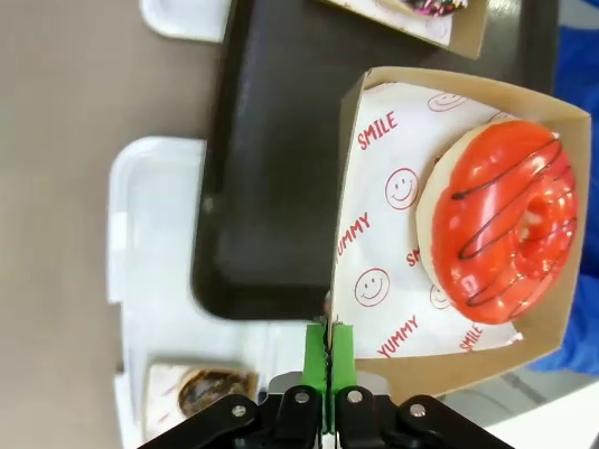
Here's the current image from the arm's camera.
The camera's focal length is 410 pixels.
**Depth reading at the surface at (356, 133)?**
It's about 15.4 cm away.

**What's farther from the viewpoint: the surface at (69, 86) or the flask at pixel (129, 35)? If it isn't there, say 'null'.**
null

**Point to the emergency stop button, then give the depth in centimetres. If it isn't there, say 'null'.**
null

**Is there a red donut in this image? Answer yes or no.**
yes

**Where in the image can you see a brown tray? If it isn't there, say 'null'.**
(270, 186)

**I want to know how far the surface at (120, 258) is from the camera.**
Approximately 40.8 cm.

